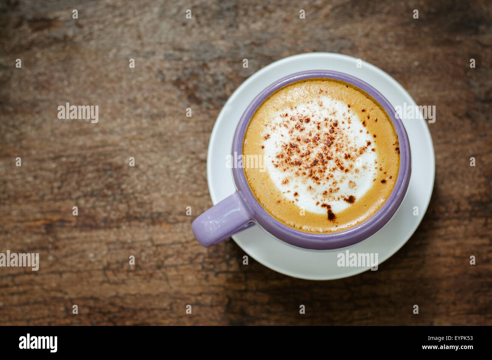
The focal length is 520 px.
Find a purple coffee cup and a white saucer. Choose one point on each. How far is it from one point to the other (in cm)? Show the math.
Purple coffee cup: at (256, 214), depth ≈ 30.9 cm
White saucer: at (299, 255), depth ≈ 35.8 cm
Gap in the image plane ≈ 4.3 cm
Depth gap = 35.8 − 30.9 = 4.9 cm
Distance = √(gap in the image plane² + depth gap²) = √(4.3² + 4.9²) = 6.5 cm
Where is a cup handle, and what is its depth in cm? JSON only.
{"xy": [222, 220], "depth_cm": 30.8}
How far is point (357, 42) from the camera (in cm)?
41.5
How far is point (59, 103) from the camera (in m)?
0.429
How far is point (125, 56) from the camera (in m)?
0.426
